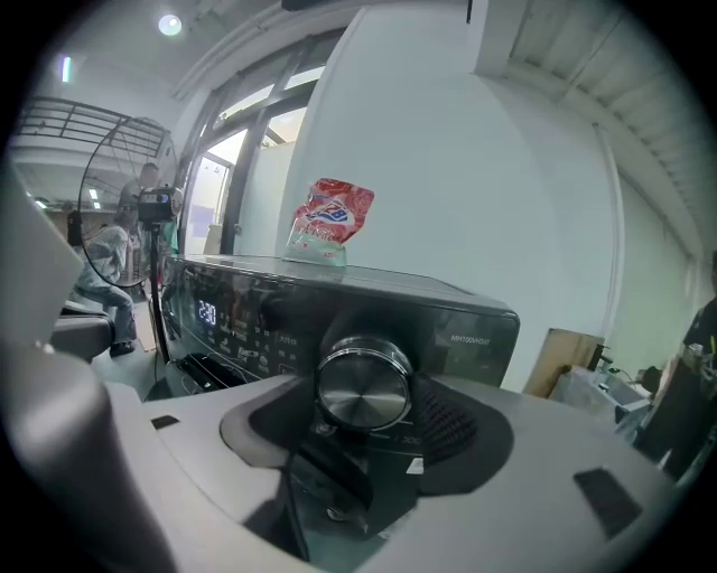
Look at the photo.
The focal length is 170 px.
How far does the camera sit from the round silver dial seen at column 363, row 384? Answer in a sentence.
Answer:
It's roughly 9.3 centimeters from the lens.
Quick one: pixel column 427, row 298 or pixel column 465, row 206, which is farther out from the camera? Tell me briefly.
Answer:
Pixel column 465, row 206.
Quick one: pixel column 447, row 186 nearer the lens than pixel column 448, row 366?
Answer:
no
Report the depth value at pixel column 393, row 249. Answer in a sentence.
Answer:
It's roughly 86.4 centimeters from the lens.
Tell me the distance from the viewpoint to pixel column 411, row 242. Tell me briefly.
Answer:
Roughly 83.6 centimeters from the viewpoint.
